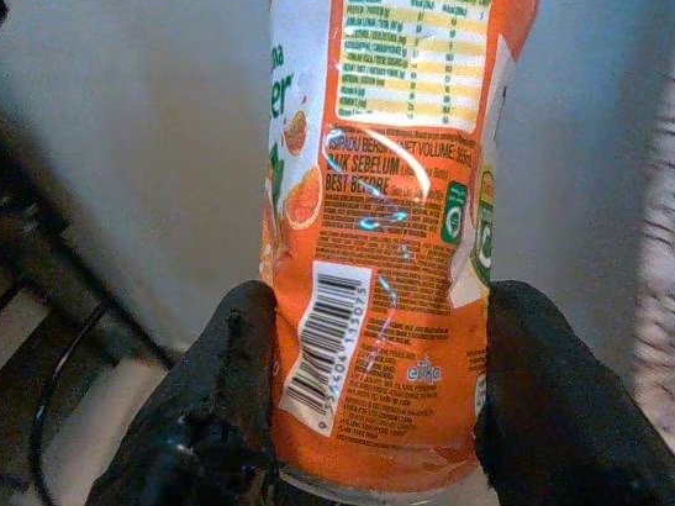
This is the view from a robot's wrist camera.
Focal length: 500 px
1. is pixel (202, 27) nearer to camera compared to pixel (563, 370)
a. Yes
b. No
b
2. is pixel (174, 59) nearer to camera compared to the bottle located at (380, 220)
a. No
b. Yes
a
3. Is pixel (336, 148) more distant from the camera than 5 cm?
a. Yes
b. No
a
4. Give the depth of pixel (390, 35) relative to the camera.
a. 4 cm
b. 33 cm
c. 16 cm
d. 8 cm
d
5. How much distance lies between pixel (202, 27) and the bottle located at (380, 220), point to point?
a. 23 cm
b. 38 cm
b
